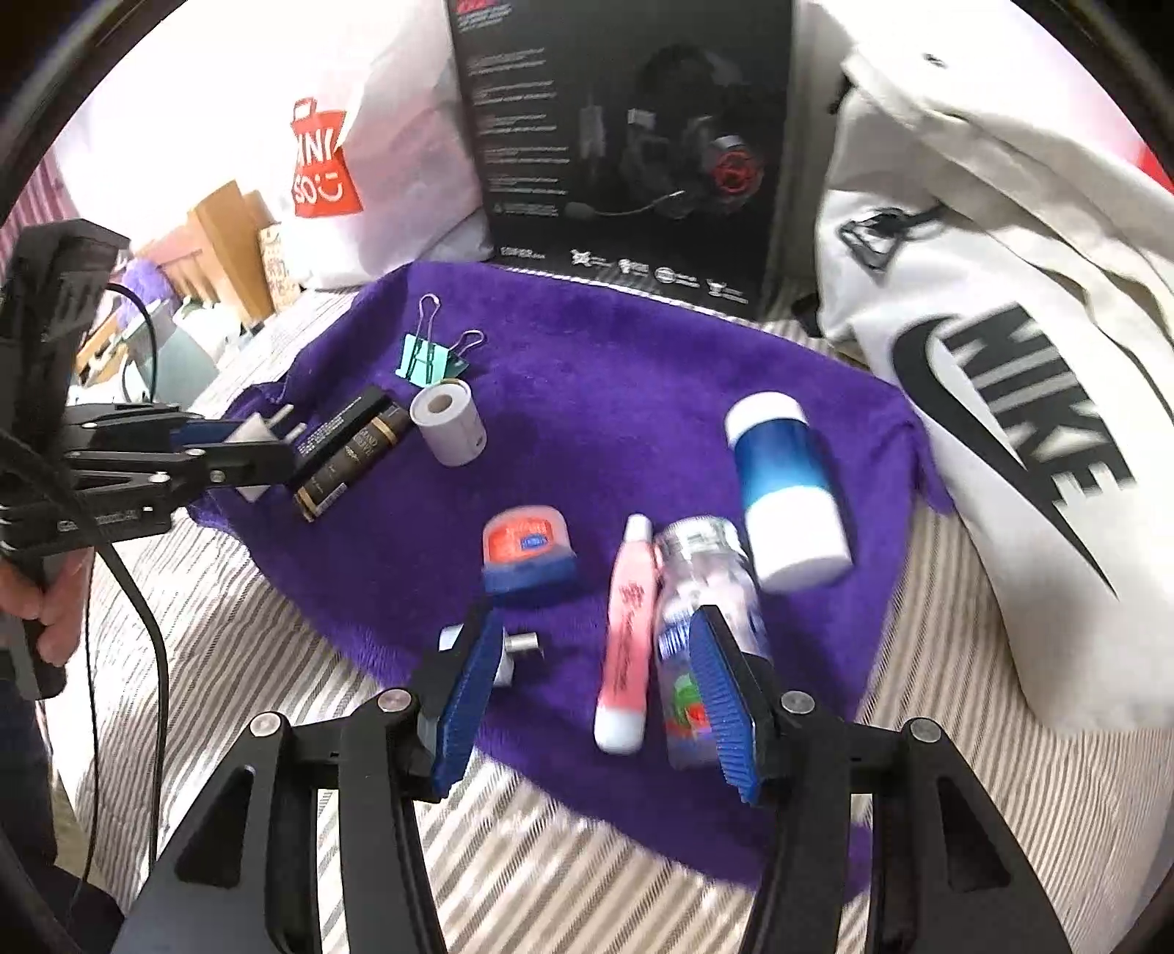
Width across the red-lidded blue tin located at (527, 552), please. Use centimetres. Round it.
The red-lidded blue tin located at (527, 552): about 3 centimetres.
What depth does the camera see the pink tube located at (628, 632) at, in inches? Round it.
Looks like 6 inches.
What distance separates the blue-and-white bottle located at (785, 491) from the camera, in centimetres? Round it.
Maybe 15 centimetres.
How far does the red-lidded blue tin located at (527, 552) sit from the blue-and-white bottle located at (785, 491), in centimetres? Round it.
It's about 9 centimetres.
